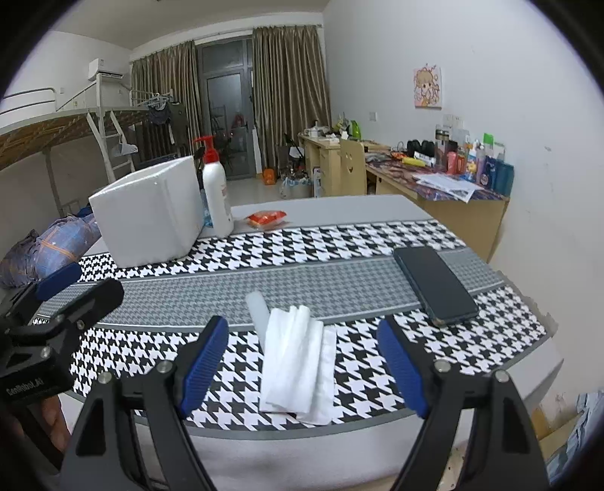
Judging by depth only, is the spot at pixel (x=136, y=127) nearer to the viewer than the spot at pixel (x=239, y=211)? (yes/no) no
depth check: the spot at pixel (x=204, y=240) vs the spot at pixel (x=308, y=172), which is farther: the spot at pixel (x=308, y=172)
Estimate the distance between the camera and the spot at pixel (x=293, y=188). 2.55 meters
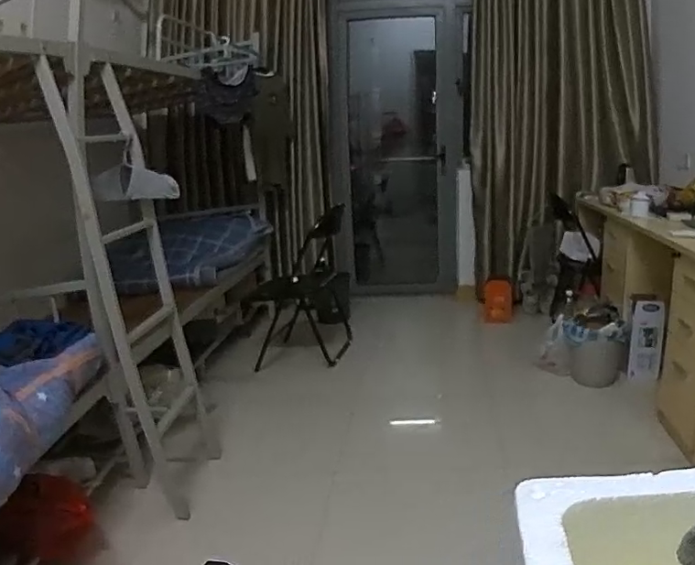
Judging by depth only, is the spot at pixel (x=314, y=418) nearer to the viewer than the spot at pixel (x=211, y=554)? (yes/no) no
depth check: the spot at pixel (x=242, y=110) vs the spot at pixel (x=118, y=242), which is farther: the spot at pixel (x=118, y=242)
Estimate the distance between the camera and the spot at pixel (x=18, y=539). 1.34 meters
